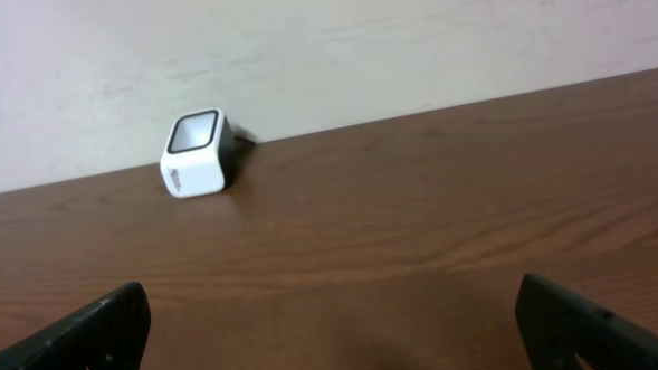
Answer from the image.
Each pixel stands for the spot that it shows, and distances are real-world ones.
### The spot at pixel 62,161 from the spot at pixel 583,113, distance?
85.5cm

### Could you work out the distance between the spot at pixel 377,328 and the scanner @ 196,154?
33.4cm

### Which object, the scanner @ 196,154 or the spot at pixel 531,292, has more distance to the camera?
The scanner @ 196,154

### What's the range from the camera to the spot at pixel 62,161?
66.8cm

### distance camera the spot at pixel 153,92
58.4cm

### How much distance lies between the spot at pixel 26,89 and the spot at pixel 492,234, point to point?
73.5cm

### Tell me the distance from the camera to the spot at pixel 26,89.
59.5cm

